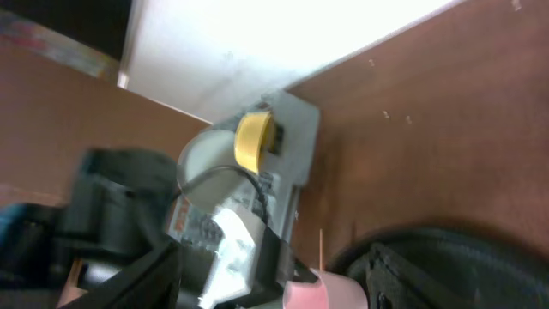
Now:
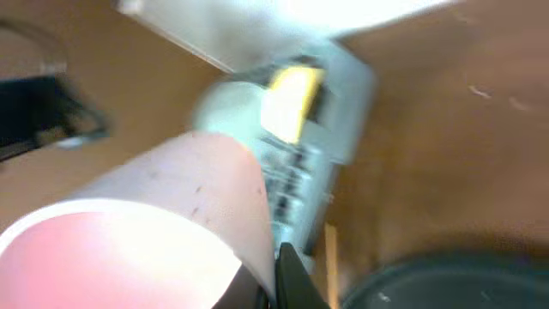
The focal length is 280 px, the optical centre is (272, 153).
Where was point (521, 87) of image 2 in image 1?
[407, 105]
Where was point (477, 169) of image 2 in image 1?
[390, 169]
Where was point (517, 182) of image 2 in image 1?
[414, 172]
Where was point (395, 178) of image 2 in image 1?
[341, 188]
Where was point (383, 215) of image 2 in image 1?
[336, 220]
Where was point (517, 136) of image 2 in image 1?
[410, 139]
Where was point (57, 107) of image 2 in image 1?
moved
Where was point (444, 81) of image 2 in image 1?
[363, 108]
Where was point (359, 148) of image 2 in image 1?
[313, 170]
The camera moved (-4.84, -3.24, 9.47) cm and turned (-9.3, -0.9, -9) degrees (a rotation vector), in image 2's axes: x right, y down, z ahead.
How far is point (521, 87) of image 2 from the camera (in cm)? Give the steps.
Match in image 1: (407, 105)
Lens distortion: small
With the camera's turn undone = (407, 105) rotated by (9.3, 0.9, 9) degrees = (427, 80)
Disparity in x = 427 - 521 = -94 px
Pixels from centre = 427 - 272 = 155 px
Depth = (focal length * move right - pixels from centre * move ahead) / disparity = (280 * (-4.84) - 155 * 9.47) / (-94) = (-1355.2 - 1467.85) / (-94) = -2823.05 / (-94) = 30.0 cm
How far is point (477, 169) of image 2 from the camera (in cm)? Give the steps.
Match in image 1: (390, 169)
Lens distortion: small
With the camera's turn undone = (390, 169) rotated by (9.3, 0.9, 9) degrees = (395, 142)
Disparity in x = 395 - 477 = -82 px
Pixels from centre = 395 - 272 = 123 px
Depth = (focal length * move right - pixels from centre * move ahead) / disparity = (280 * (-4.84) - 123 * 9.47) / (-82) = (-1355.2 - 1164.81) / (-82) = -2520.01 / (-82) = 30.7 cm
